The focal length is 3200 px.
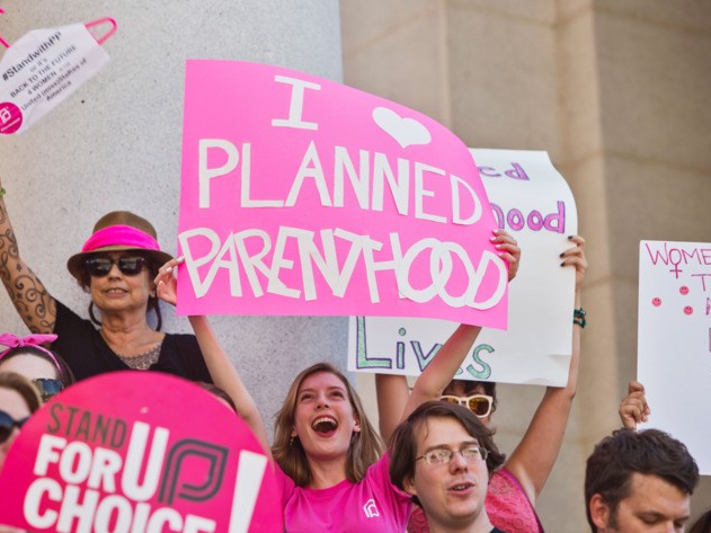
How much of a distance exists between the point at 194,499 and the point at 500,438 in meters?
11.6

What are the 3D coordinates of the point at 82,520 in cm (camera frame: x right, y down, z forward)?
(-67, 62, 787)

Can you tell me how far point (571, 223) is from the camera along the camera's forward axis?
13.0 m

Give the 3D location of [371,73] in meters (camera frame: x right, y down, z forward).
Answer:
(0.10, -1.24, 20.59)

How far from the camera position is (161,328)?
12.5m

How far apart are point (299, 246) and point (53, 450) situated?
3.16 meters

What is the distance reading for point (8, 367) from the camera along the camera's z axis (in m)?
10.5

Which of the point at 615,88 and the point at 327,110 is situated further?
the point at 615,88

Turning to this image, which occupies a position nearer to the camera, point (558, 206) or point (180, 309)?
point (180, 309)

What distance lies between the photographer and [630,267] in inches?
779

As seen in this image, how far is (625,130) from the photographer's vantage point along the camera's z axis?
20.4m

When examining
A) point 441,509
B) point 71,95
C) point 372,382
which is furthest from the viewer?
point 372,382

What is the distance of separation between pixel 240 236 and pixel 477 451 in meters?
1.27

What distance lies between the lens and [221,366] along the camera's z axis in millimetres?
11070

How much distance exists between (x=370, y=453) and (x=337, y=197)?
0.98 meters

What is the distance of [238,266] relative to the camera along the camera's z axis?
1080 centimetres

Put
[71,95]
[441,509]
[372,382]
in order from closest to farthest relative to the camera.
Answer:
[441,509]
[71,95]
[372,382]

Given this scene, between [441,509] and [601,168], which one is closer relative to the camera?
[441,509]

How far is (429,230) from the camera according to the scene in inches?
452

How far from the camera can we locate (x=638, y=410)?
485 inches

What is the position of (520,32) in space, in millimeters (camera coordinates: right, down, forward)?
(1075, -1532, 20907)

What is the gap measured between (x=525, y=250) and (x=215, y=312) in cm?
256

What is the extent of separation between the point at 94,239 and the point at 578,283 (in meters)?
2.15
